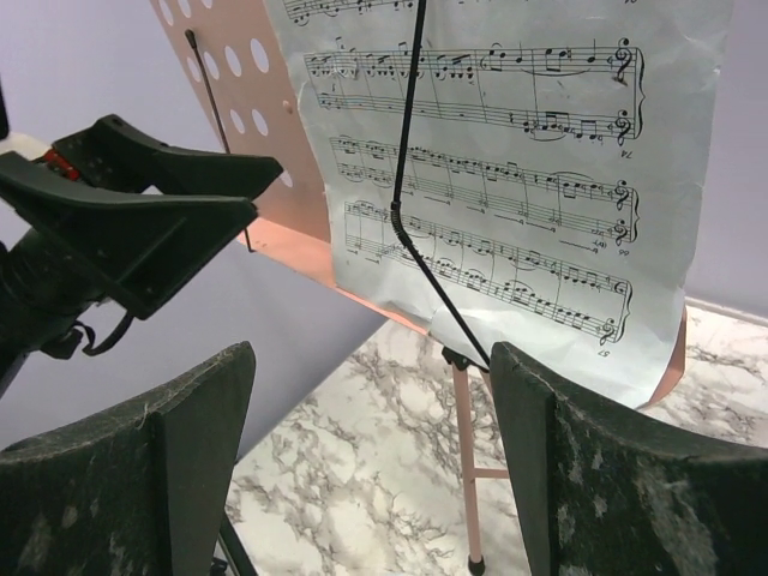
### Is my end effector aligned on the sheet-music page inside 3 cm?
Nope.

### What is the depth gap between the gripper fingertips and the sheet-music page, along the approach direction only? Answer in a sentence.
The forward offset of the sheet-music page from the gripper's fingertips along the gripper's axis is 6.3 cm.

